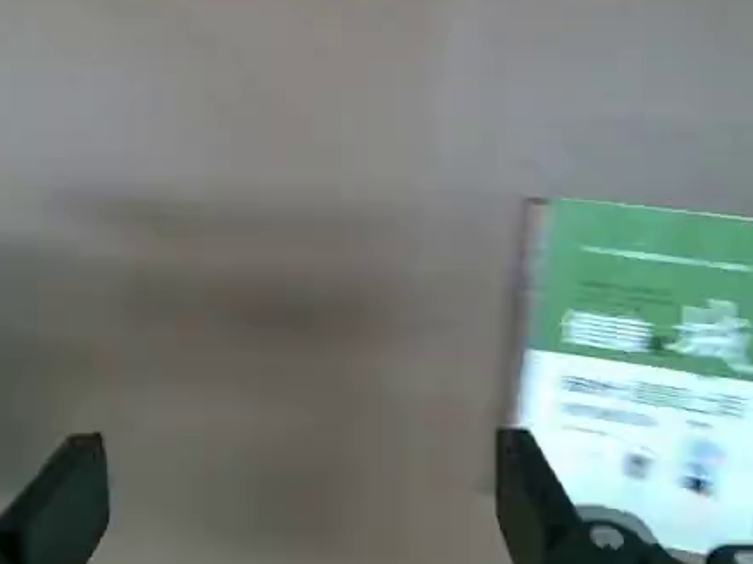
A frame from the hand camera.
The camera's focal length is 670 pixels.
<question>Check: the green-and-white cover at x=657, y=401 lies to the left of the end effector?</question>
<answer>no</answer>
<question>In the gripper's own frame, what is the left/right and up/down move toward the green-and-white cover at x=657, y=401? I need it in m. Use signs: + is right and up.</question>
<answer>[0.231, -0.124]</answer>
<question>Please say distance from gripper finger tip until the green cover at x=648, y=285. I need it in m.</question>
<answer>0.386</answer>
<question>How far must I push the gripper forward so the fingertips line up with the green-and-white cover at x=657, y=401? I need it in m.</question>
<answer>0.305</answer>
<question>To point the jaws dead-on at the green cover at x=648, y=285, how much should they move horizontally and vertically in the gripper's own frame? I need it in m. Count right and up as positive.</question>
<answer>[0.223, -0.041]</answer>
